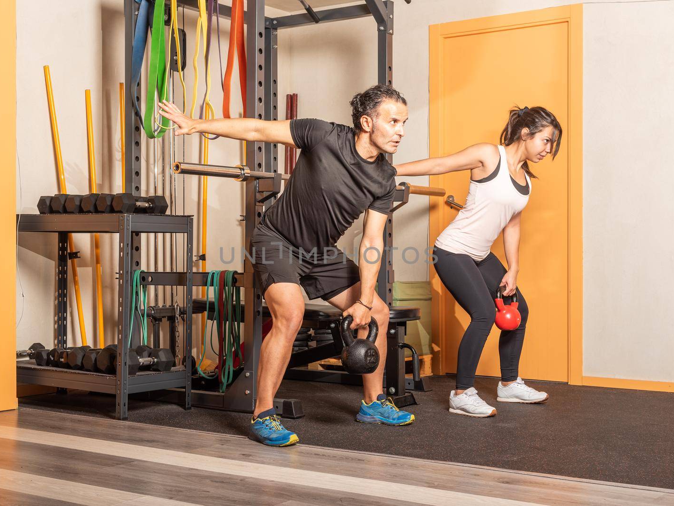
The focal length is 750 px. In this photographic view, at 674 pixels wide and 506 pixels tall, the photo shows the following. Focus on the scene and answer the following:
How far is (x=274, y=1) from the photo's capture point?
5.10 m

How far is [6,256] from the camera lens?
3270 millimetres

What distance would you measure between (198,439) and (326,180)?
3.52 feet

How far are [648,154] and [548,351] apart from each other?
4.08ft

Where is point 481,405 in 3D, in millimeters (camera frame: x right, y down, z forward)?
(640, 678, 3335)

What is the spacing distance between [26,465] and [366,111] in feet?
5.52

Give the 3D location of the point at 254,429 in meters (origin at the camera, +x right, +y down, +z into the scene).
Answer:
(-0.30, 0.65, 2.74)

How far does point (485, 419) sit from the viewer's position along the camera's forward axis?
3269mm

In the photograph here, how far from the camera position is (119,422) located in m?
3.09

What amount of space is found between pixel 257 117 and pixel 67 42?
1345mm

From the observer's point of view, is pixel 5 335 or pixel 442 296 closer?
pixel 5 335

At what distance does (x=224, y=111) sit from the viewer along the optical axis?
3388 millimetres

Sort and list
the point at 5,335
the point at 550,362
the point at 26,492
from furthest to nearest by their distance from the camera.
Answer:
the point at 550,362
the point at 5,335
the point at 26,492

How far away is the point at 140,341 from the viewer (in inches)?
148

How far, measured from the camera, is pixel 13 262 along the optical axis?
3.30m

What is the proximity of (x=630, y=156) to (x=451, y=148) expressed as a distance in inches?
42.0

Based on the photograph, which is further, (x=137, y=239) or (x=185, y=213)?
(x=185, y=213)

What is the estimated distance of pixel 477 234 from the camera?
3556mm

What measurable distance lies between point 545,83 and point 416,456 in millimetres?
2682

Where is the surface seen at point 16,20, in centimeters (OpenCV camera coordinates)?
(-157, -114, 366)

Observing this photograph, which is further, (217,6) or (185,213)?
(185,213)

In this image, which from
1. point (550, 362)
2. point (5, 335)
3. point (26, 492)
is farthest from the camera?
point (550, 362)

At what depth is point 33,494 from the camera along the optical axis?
2022 mm
